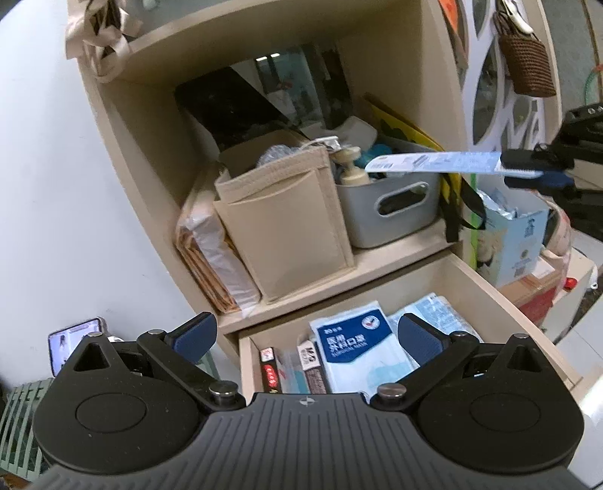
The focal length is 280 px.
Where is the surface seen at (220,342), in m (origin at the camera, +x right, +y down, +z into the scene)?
(-0.125, 0.133, 0.372)

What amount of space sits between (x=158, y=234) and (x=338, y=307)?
0.259 meters

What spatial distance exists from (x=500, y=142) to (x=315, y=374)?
85.4 cm

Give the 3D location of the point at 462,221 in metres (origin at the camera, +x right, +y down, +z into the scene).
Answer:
(0.225, -0.039, 0.369)

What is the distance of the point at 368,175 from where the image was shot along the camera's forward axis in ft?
1.228

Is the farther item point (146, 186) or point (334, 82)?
point (334, 82)

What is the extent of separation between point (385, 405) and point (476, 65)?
2.869 ft

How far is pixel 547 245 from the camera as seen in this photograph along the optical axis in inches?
22.98

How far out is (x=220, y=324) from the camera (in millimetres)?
365

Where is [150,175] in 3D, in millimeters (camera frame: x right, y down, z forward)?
(-195, -90, 301)

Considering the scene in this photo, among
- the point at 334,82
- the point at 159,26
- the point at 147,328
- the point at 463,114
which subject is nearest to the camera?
the point at 159,26

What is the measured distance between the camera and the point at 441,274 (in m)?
0.419

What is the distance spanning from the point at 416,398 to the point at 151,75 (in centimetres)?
46.3

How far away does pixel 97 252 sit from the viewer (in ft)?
0.919

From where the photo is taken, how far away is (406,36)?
30.0 cm

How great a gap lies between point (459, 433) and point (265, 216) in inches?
11.35

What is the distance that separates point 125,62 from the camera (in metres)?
0.189

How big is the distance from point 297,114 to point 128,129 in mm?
523

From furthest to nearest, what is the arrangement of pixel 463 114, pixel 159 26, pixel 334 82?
pixel 334 82 > pixel 463 114 > pixel 159 26

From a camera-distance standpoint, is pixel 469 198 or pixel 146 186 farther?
pixel 469 198

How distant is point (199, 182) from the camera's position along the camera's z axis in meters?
0.410

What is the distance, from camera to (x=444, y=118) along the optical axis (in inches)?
12.72

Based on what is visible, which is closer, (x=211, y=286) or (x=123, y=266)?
(x=123, y=266)
